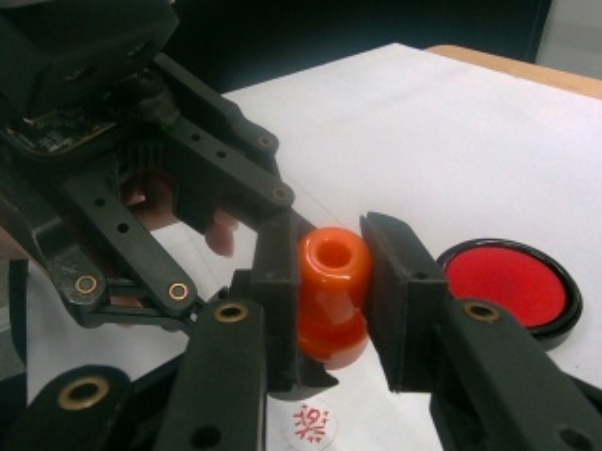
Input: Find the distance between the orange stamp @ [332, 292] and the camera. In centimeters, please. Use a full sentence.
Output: In this image, the depth of the orange stamp @ [332, 292] is roughly 8.2 cm.
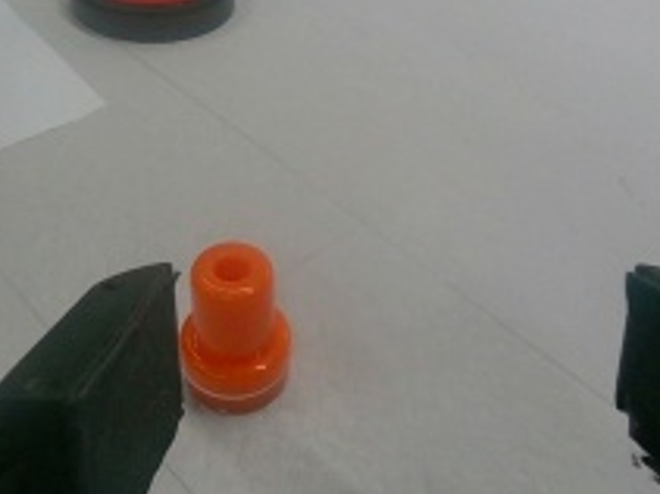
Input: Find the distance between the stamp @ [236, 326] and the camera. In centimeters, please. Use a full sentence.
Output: In this image, the depth of the stamp @ [236, 326] is roughly 14.4 cm.
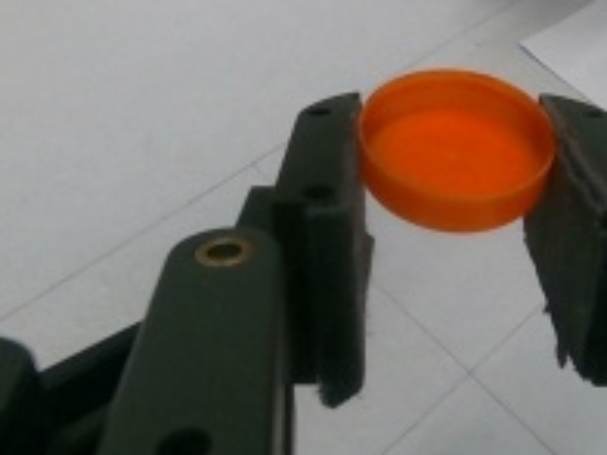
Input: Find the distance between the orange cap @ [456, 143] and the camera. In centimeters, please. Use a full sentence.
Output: In this image, the depth of the orange cap @ [456, 143] is roughly 10.7 cm.
